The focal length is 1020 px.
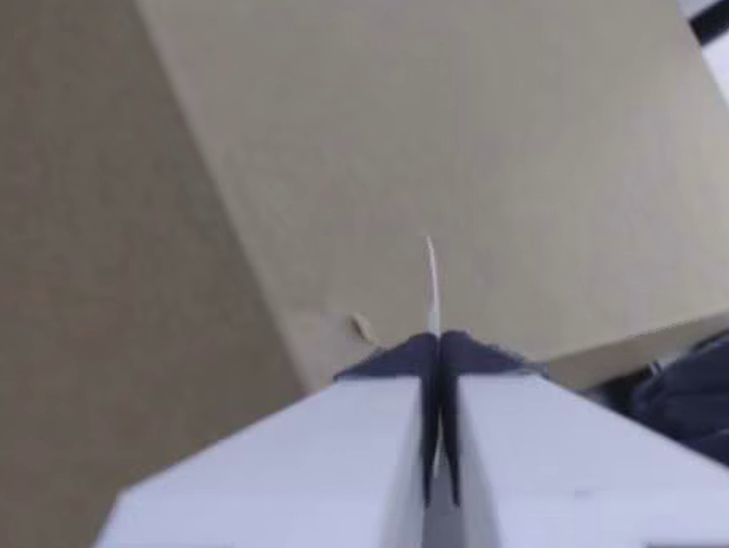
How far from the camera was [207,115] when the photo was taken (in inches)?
7.73

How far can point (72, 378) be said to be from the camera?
218 mm

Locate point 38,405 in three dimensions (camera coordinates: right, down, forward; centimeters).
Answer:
(-7.0, 2.9, 22.5)

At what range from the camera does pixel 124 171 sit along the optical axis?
20.2cm

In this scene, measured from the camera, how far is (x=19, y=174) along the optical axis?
22.1 cm

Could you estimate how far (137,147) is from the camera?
200mm

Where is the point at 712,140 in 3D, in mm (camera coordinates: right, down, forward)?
(156, -60, 448)

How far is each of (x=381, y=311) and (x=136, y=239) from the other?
0.050 metres

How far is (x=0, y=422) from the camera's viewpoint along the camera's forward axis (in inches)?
9.20

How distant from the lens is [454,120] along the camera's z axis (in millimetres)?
268

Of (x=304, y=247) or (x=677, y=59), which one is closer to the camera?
(x=304, y=247)

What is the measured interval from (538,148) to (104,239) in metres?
0.142

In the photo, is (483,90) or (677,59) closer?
(483,90)

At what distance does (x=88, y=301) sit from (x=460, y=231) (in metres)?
0.087

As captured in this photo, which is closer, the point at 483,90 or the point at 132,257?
the point at 132,257

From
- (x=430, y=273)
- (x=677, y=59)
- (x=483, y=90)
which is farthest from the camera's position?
(x=677, y=59)

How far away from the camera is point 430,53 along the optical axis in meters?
0.276

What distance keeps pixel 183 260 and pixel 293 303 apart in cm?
2.4

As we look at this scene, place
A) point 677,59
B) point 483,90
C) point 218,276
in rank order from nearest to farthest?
1. point 218,276
2. point 483,90
3. point 677,59

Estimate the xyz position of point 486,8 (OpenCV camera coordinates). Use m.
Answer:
(0.038, -0.083, 0.319)

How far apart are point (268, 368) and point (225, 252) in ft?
0.075

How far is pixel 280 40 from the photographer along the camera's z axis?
22.5cm

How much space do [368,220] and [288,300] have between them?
0.122 ft
